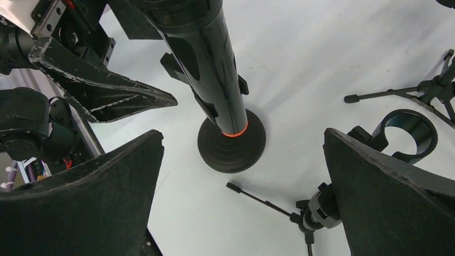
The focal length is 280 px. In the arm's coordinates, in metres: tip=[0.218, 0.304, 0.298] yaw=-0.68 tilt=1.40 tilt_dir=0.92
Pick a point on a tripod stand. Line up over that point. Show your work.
Tripod stand: at (440, 89)
Where the gripper would land: (275, 209)
Offset right in the image ≈ 0.233 m
Offset up in the image ≈ 0.137 m
Image right, in the arm's axes = (cos(yaw), sin(yaw)) = (cos(-0.68), sin(-0.68)) = (0.778, -0.629)
Image up, in the arm's axes = (-sin(yaw), cos(yaw)) = (0.629, 0.778)
Move = offset right * image right + offset up * image up = 0.233 * (0.778, -0.629) + 0.137 * (0.629, 0.778) = (0.267, -0.040) m
New position = tip + move = (0.218, 0.304) + (0.267, -0.040) = (0.485, 0.264) m
Distance to move = sqrt(0.267^2 + (-0.040)^2) = 0.270 m
Already lined up (within 0.02 m)? 0.270 >= 0.02, so no
